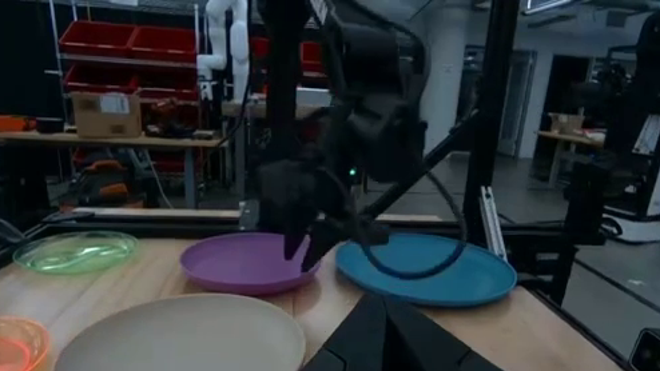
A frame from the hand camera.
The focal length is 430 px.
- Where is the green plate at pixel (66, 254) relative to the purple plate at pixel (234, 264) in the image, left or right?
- Left
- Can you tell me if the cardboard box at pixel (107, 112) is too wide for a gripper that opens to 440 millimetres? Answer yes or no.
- No
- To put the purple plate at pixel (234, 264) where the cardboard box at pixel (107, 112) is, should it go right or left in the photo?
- Left
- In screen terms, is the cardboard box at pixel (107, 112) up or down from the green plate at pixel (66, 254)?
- Up
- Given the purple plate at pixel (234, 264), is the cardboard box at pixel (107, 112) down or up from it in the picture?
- Up
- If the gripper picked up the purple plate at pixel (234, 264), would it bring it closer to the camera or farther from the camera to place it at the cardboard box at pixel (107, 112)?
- Farther
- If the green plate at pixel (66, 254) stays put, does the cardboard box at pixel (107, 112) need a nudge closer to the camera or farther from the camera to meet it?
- Closer
